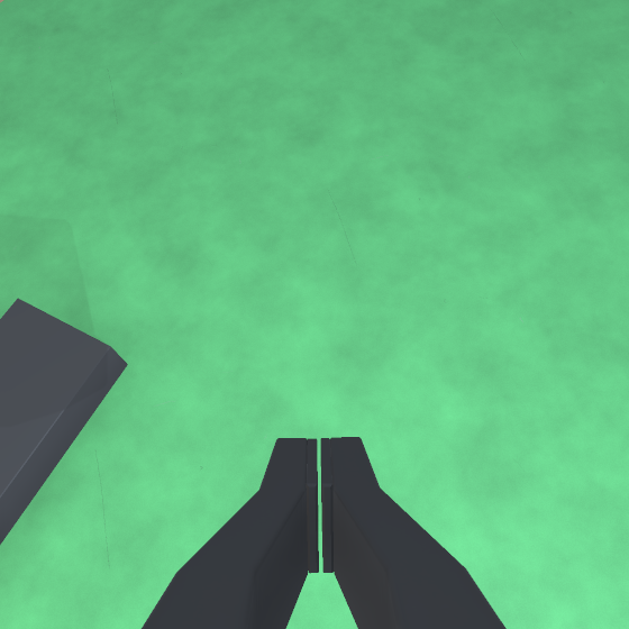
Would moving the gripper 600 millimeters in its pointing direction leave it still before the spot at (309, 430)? no
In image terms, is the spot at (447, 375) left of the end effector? no
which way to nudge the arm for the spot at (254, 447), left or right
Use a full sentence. To center on the spot at (254, 447), the arm must translate left.
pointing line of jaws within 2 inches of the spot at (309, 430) no
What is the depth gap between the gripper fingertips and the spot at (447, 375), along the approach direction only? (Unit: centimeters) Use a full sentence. Projected onto the approach axis, the distance from the fingertips to the spot at (447, 375) comes to 34.4 centimeters.
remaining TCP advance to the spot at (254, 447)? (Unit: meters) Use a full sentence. The approach depth from the fingertips to the spot at (254, 447) is about 0.316 meters.
